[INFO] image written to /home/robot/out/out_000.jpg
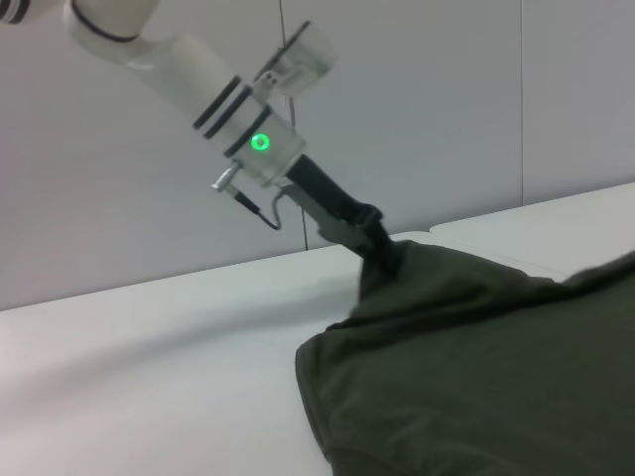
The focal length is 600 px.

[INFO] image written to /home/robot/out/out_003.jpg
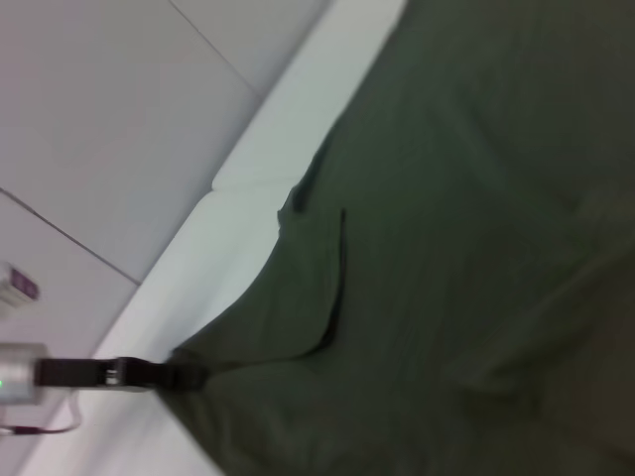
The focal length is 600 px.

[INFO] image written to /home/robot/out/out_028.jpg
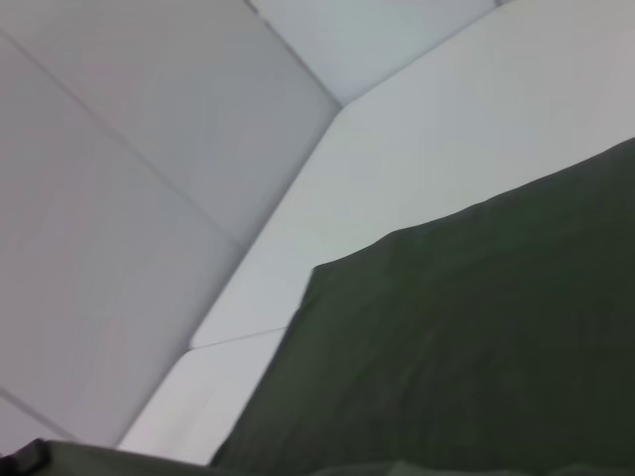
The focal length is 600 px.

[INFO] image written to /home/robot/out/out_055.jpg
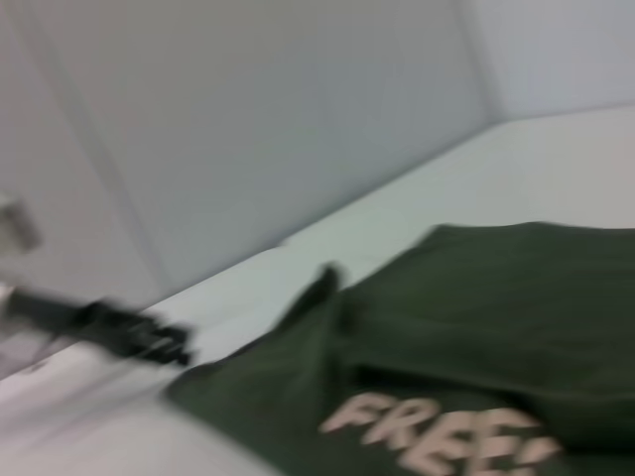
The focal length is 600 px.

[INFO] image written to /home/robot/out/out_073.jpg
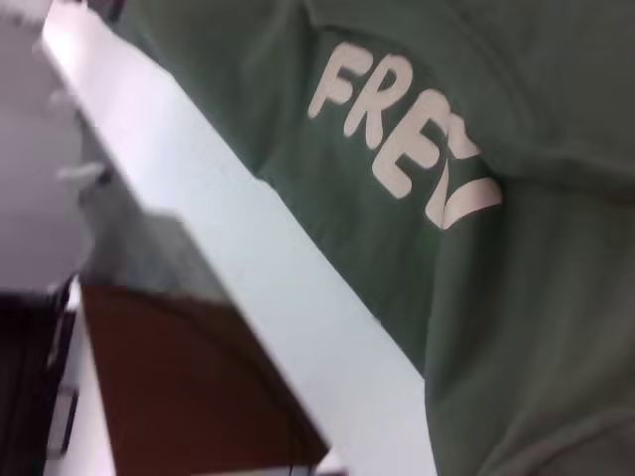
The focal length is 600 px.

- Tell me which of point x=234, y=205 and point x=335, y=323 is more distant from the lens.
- Point x=234, y=205
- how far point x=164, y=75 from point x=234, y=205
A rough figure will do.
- 7 inches
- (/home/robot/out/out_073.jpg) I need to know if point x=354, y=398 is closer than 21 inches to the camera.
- Yes
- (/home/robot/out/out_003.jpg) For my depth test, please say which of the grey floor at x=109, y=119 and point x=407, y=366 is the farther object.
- The grey floor at x=109, y=119
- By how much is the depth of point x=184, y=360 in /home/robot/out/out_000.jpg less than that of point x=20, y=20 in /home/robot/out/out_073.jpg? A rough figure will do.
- 7 inches
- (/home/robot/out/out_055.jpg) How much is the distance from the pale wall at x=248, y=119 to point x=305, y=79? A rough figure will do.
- 5 inches
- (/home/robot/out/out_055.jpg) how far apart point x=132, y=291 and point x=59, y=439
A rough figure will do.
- 12 inches
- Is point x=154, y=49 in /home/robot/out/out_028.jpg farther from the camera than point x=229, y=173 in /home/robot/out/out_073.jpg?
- Yes
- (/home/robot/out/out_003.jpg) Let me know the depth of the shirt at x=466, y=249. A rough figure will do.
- 19 inches
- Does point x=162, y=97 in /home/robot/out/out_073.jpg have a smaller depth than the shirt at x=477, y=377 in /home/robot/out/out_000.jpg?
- No
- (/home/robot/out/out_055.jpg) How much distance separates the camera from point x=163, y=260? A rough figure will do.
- 34 inches
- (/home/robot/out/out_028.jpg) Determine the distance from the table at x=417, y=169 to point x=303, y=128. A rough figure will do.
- 19 inches
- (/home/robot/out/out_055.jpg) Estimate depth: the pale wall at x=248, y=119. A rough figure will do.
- 36 inches
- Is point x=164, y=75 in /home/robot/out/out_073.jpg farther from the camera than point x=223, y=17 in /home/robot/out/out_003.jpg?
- No
